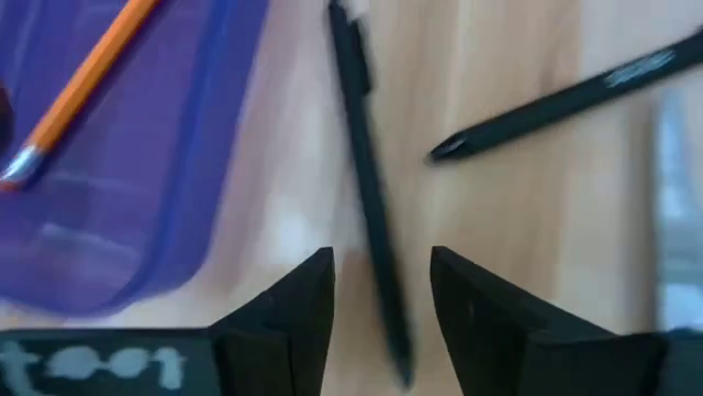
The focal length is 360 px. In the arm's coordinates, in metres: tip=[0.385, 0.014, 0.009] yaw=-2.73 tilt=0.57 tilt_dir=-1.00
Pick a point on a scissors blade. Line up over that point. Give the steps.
Scissors blade: pixel (677, 208)
Where the gripper would land: (387, 264)
Offset right in the image ≈ 0.094 m
Offset up in the image ≈ 0.018 m
Image right, in the arm's axes = (cos(yaw), sin(yaw)) = (cos(-2.73), sin(-2.73)) = (-0.916, -0.400)
Image up, in the arm's axes = (-sin(yaw), cos(yaw)) = (0.400, -0.916)
Move = offset right * image right + offset up * image up = 0.094 * (-0.916, -0.400) + 0.018 * (0.400, -0.916) = (-0.079, -0.054) m
New position = tip + move = (0.385, 0.014) + (-0.079, -0.054) = (0.306, -0.040) m
Distance to move = sqrt((-0.079)^2 + (-0.054)^2) = 0.096 m
Lined up to begin with (within 0.02 m)? 0.096 >= 0.02, so no
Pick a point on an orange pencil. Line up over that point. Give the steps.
Orange pencil: pixel (47, 132)
Where the gripper would land: (387, 264)
Offset right in the image ≈ -0.132 m
Offset up in the image ≈ 0.052 m
Image right, in the arm's axes = (cos(yaw), sin(yaw)) = (cos(-2.73), sin(-2.73)) = (-0.916, -0.400)
Image up, in the arm's axes = (-sin(yaw), cos(yaw)) = (0.400, -0.916)
Move = offset right * image right + offset up * image up = -0.132 * (-0.916, -0.400) + 0.052 * (0.400, -0.916) = (0.142, 0.005) m
New position = tip + move = (0.385, 0.014) + (0.142, 0.005) = (0.527, 0.019) m
Distance to move = sqrt(0.142^2 + 0.005^2) = 0.142 m
Lined up to begin with (within 0.02 m)? 0.142 >= 0.02, so no
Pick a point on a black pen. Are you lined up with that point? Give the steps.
Black pen: pixel (355, 78)
Where the gripper would land: (387, 264)
Offset right in the image ≈ -0.010 m
Offset up in the image ≈ 0.068 m
Image right, in the arm's axes = (cos(yaw), sin(yaw)) = (cos(-2.73), sin(-2.73)) = (-0.916, -0.400)
Image up, in the arm's axes = (-sin(yaw), cos(yaw)) = (0.400, -0.916)
Move = offset right * image right + offset up * image up = -0.010 * (-0.916, -0.400) + 0.068 * (0.400, -0.916) = (0.036, -0.058) m
New position = tip + move = (0.385, 0.014) + (0.036, -0.058) = (0.421, -0.044) m
Distance to move = sqrt(0.036^2 + (-0.058)^2) = 0.068 m
Lined up (within 0.02 m)? 0.068 >= 0.02, so no
